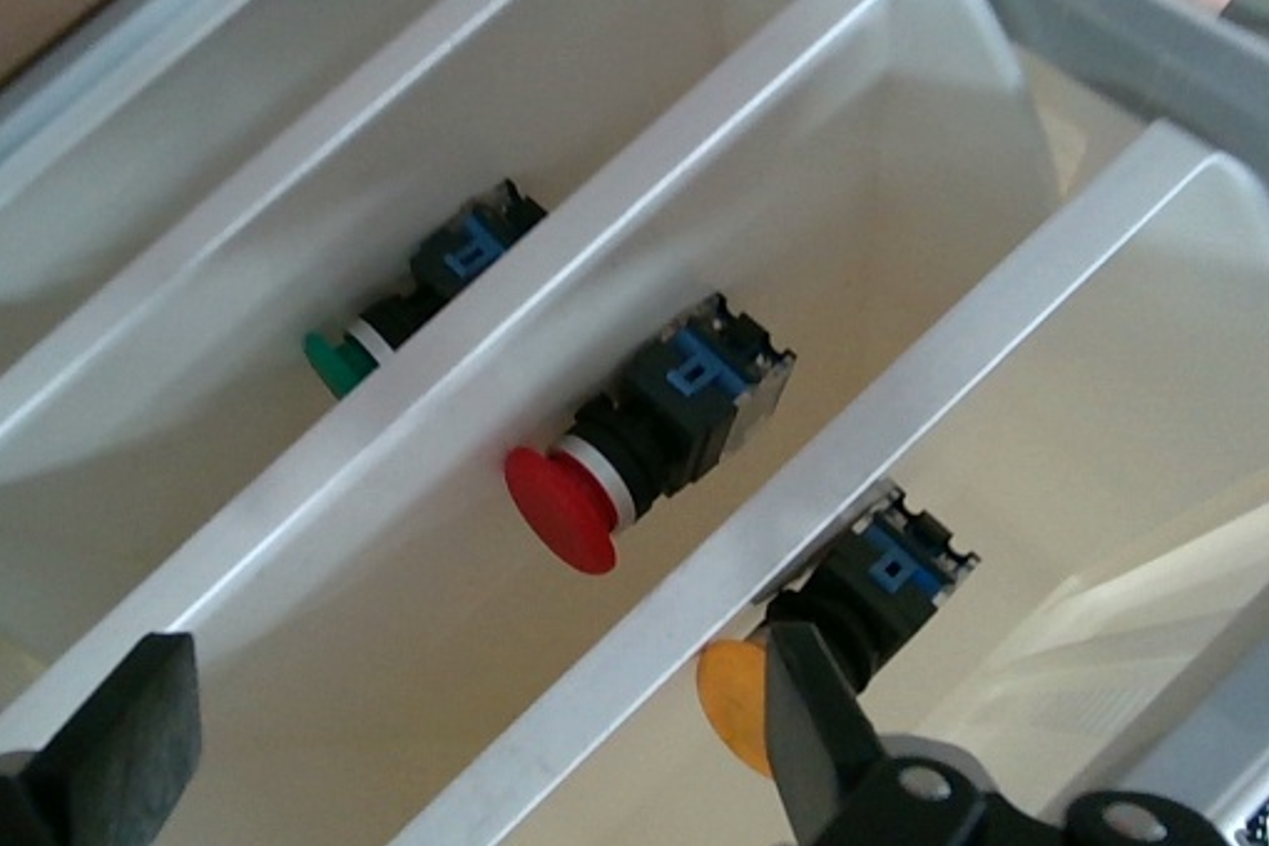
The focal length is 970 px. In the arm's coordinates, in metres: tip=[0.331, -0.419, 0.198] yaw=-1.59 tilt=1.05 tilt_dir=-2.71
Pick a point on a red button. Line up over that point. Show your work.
Red button: pixel (566, 508)
Where the gripper would land: (40, 15)
Error right in the image: about 0.039 m
Error up in the image: about -0.057 m
Image right, in the arm's axes = (cos(yaw), sin(yaw)) = (cos(-1.59), sin(-1.59)) = (-0.019, -1.000)
Image up, in the arm's axes = (-sin(yaw), cos(yaw)) = (1.000, -0.019)
Move = error right * image right + error up * image up = 0.039 * (-0.019, -1.000) + (-0.057) * (1.000, -0.019) = (-0.058, -0.038) m
Goal = tip + move = (0.331, -0.419) + (-0.058, -0.038) = (0.273, -0.457) m
Distance to move = sqrt((-0.058)^2 + (-0.038)^2) = 0.069 m
Lined up before moving (within 0.02 m)? 0.069 >= 0.02, so no
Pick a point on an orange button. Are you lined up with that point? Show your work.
Orange button: pixel (740, 702)
Where the gripper would land: (40, 15)
Error right in the image: about 0.046 m
Error up in the image: about -0.076 m
Image right, in the arm's axes = (cos(yaw), sin(yaw)) = (cos(-1.59), sin(-1.59)) = (-0.019, -1.000)
Image up, in the arm's axes = (-sin(yaw), cos(yaw)) = (1.000, -0.019)
Move = error right * image right + error up * image up = 0.046 * (-0.019, -1.000) + (-0.076) * (1.000, -0.019) = (-0.077, -0.045) m
Goal = tip + move = (0.331, -0.419) + (-0.077, -0.045) = (0.254, -0.464) m
Distance to move = sqrt((-0.077)^2 + (-0.045)^2) = 0.089 m
Lined up (within 0.02 m)? 0.089 >= 0.02, so no
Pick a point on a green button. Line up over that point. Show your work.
Green button: pixel (342, 362)
Where the gripper would land: (40, 15)
Error right in the image: about 0.018 m
Error up in the image: about -0.063 m
Image right, in the arm's axes = (cos(yaw), sin(yaw)) = (cos(-1.59), sin(-1.59)) = (-0.019, -1.000)
Image up, in the arm's axes = (-sin(yaw), cos(yaw)) = (1.000, -0.019)
Move = error right * image right + error up * image up = 0.018 * (-0.019, -1.000) + (-0.063) * (1.000, -0.019) = (-0.063, -0.017) m
Goal = tip + move = (0.331, -0.419) + (-0.063, -0.017) = (0.268, -0.436) m
Distance to move = sqrt((-0.063)^2 + (-0.017)^2) = 0.065 m
Lined up before moving (within 0.02 m)? 0.065 >= 0.02, so no
